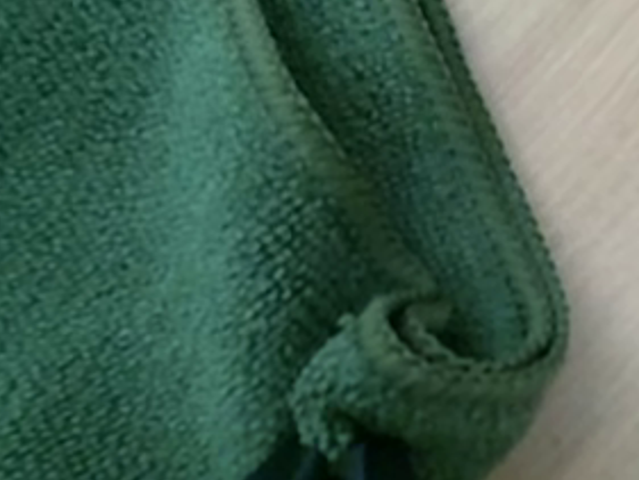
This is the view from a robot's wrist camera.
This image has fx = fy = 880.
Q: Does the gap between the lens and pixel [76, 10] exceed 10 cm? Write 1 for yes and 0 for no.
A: 1
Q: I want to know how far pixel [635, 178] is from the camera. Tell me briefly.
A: The distance from the camera to pixel [635, 178] is 13.4 cm.
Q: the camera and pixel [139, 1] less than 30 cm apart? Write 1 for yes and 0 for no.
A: 1
